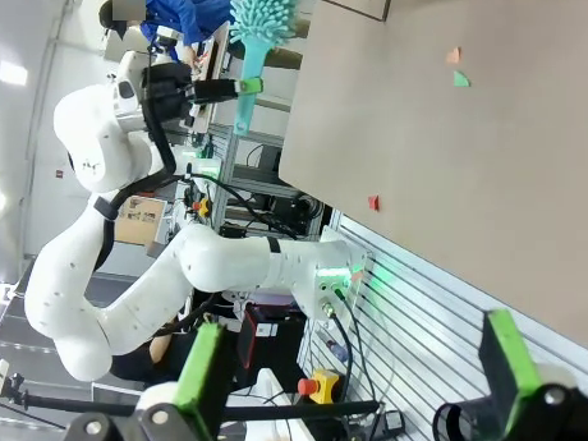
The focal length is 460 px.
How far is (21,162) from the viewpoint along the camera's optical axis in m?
4.91

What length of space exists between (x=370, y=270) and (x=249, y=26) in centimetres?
58.8

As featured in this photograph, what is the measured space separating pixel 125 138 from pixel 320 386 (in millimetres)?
699

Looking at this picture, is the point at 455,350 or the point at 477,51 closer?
the point at 477,51

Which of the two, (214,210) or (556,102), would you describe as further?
(214,210)

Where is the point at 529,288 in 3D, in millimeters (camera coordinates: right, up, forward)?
(252, -76, 445)

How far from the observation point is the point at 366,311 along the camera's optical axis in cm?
98.8

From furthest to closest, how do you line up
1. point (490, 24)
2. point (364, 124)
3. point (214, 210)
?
point (214, 210) → point (364, 124) → point (490, 24)

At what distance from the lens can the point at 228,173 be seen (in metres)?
2.44

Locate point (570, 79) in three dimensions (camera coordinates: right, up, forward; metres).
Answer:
(0.294, 0.149, 0.411)

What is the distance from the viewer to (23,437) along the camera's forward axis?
2745 millimetres

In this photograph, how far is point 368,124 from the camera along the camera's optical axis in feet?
2.63

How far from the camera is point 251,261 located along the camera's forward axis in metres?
0.98

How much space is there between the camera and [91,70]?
542.7 centimetres

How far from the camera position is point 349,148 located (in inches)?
33.75

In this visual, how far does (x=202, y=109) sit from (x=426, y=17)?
1.87 m

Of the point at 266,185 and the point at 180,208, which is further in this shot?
the point at 180,208

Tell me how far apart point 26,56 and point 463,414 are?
5252 millimetres

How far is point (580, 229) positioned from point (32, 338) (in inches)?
192.15

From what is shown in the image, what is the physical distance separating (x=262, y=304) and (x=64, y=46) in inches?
192.79

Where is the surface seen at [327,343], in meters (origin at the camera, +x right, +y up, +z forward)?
(0.081, -0.304, 1.106)

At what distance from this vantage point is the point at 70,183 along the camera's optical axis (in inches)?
223.94

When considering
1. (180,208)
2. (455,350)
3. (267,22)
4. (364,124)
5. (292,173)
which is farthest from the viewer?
(180,208)
